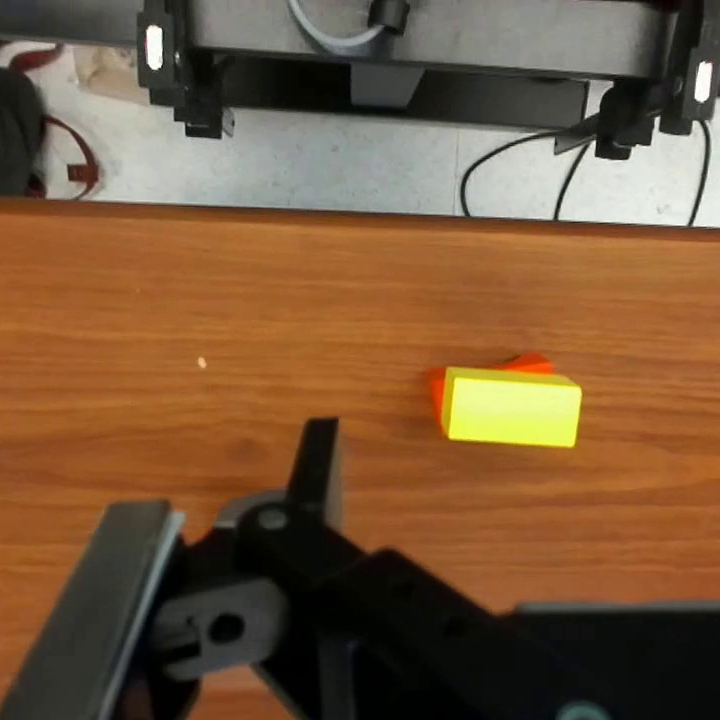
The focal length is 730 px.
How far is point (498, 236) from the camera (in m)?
0.39
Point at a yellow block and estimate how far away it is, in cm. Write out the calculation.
Location: (505, 406)
Endpoints: (443, 402), (579, 413)
Size in pixels = sqrt((579 - 443)**2 + (413 - 402)**2) = 136 px
Physical size ~ 6.7 cm
Distance = focal length * physical size / size in pixels = 730 * 6.7 / 136 = 36.0 cm
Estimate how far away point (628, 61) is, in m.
0.39
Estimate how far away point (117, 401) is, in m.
0.38
